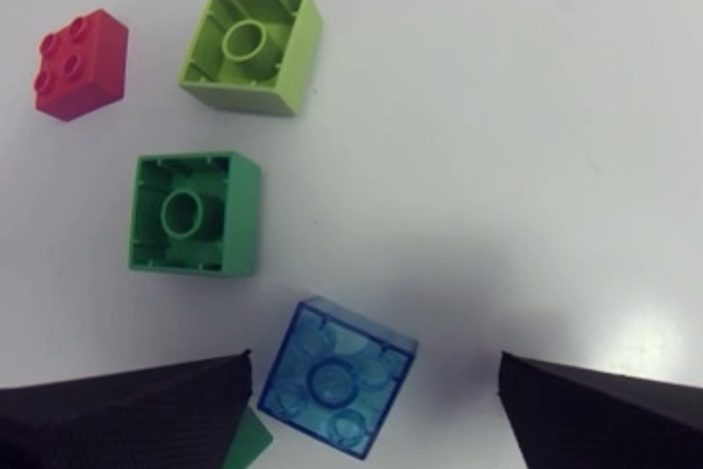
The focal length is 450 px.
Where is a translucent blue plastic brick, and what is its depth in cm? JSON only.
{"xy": [336, 375], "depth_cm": 10.6}
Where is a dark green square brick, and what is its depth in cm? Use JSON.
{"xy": [195, 214], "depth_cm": 12.0}
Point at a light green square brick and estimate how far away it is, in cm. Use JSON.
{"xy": [252, 53], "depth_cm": 10.8}
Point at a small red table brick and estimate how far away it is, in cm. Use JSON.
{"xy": [85, 63], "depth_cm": 11.9}
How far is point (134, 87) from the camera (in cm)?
13.6
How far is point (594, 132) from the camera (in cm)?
11.8
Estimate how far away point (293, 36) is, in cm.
10.6
